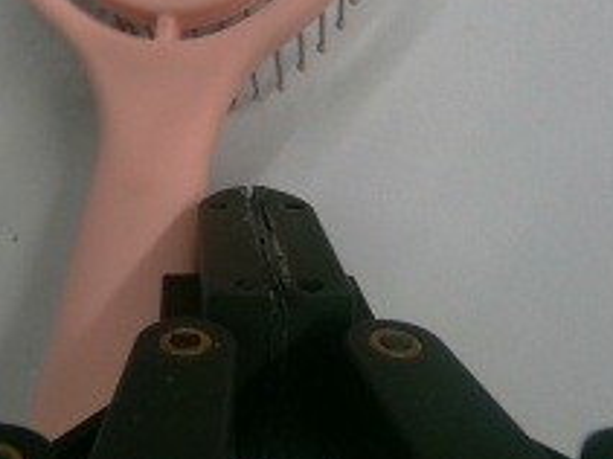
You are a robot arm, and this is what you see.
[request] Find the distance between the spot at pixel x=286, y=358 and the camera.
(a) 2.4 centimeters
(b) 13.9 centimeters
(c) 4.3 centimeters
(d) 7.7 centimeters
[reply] (d) 7.7 centimeters
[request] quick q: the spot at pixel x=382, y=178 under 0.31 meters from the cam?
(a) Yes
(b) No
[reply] (a) Yes
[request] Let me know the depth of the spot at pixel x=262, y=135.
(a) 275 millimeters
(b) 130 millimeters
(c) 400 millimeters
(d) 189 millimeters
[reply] (b) 130 millimeters
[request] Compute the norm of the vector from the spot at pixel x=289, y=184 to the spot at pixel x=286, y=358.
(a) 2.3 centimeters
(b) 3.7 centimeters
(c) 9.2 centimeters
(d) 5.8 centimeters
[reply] (d) 5.8 centimeters
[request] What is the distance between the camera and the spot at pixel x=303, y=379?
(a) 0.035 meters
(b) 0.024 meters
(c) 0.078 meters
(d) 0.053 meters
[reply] (c) 0.078 meters
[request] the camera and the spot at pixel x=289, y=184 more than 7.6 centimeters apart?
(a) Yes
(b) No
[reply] (a) Yes
